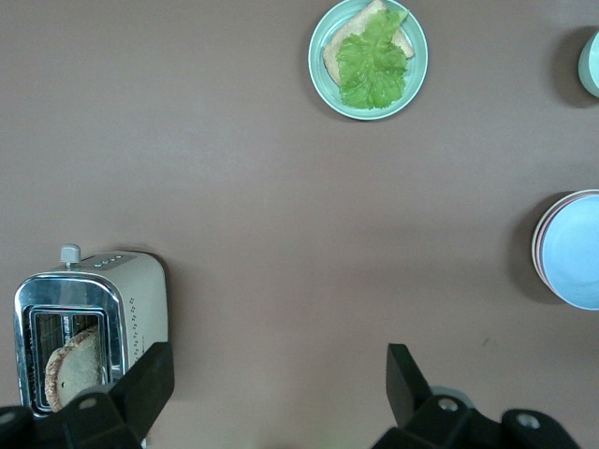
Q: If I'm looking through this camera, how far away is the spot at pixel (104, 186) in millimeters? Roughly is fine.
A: Somewhere near 648 millimetres.
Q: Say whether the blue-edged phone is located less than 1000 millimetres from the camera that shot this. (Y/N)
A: The camera can't see the blue-edged phone from here.
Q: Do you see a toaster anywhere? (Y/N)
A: Y
